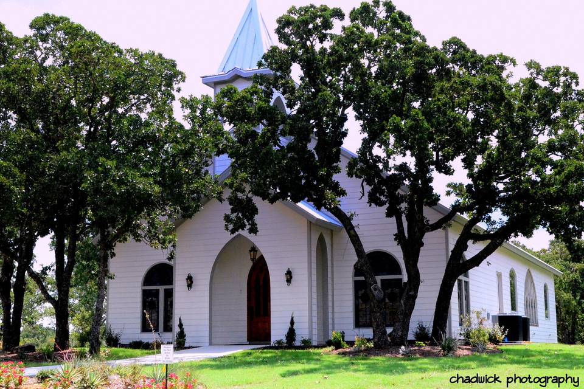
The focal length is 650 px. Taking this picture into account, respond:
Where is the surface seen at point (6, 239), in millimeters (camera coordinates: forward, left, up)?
(19281, 8501, -1331)

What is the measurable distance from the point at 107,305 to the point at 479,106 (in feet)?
48.6

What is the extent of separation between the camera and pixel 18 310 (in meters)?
20.6

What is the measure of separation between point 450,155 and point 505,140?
4.88ft

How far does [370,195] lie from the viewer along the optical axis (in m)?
19.1

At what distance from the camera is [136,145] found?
18.3 metres

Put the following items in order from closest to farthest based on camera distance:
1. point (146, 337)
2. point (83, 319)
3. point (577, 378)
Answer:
point (577, 378) → point (146, 337) → point (83, 319)

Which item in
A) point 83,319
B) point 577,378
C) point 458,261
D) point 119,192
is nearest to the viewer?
point 577,378

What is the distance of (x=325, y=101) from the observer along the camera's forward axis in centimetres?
1747

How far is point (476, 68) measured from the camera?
61.0 feet

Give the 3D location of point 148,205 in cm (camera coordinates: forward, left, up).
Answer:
(1773, 392, -31)

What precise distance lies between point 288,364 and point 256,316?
8.07 meters

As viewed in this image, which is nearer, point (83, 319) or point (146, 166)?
point (146, 166)

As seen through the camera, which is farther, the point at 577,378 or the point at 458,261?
the point at 458,261

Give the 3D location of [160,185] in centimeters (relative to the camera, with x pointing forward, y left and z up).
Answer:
(1784, 361, 24)

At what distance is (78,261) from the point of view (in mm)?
27625

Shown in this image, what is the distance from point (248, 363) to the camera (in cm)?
1515

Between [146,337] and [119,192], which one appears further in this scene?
[146,337]

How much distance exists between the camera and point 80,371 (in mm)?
10648

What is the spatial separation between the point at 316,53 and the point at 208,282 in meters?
8.31

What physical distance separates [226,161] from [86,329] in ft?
26.3

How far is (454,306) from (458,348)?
11.8ft

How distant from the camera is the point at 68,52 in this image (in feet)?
59.7
